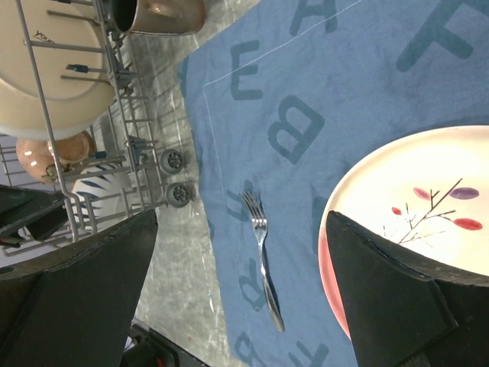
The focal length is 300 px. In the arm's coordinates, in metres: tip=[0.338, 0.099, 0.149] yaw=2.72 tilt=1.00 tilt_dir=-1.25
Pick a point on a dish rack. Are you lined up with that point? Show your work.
Dish rack: at (133, 154)
Spot straight below the gripper: (361, 183)
Offset right in the image: about -0.269 m
Offset up in the image: about 0.005 m
Image right, in the arm's axes = (cos(yaw), sin(yaw)) = (cos(2.72), sin(2.72)) = (-0.912, 0.409)
Image up, in the arm's axes = (-sin(yaw), cos(yaw)) = (-0.409, -0.912)
Move = offset right * image right + offset up * image up = -0.269 * (-0.912, 0.409) + 0.005 * (-0.409, -0.912) = (0.243, -0.115) m
Goal = tip + move = (0.338, 0.099) + (0.243, -0.115) = (0.581, -0.016) m
Length of the move = sqrt(0.243^2 + (-0.115)^2) = 0.269 m
Lined up (within 0.02 m)? 0.269 >= 0.02, so no
